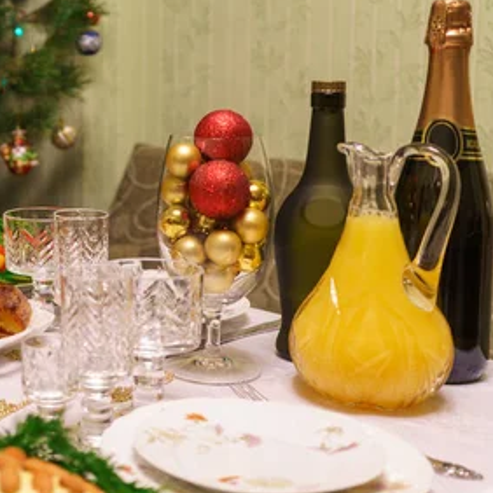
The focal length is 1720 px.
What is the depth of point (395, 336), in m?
1.321
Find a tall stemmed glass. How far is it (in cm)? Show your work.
Position in the image: (217, 243)
Edge pixels: (214, 138), (221, 383)
Apparent span = √((221 - 214)² + (383 - 138)²) = 245 px
Physical span ≈ 20.8 cm
Depth = focal length · physical span / apparent span = 1720 · 20.8 / 245 = 146.0 cm
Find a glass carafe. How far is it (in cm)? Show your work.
Position in the image: (378, 294)
Edge pixels: (364, 406), (402, 147)
Apparent span = √((402 - 364)² + (406 - 147)²) = 262 px
Physical span ≈ 20.3 cm
Depth = focal length · physical span / apparent span = 1720 · 20.3 / 262 = 133.3 cm
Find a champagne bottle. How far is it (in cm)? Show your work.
Position in the image: (472, 180)
Edge pixels: (441, 2), (469, 380)
Apparent span = √((469 - 441)² + (380 - 2)²) = 379 px
Physical span ≈ 30.9 cm
Depth = focal length · physical span / apparent span = 1720 · 30.9 / 379 = 140.2 cm
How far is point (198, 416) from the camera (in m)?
1.265
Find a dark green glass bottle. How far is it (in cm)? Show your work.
Position in the image: (313, 208)
Edge pixels: (285, 359), (338, 83)
Apparent span = √((338 - 285)² + (359 - 83)²) = 281 px
Physical span ≈ 24.3 cm
Depth = focal length · physical span / apparent span = 1720 · 24.3 / 281 = 148.7 cm
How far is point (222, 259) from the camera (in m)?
1.455
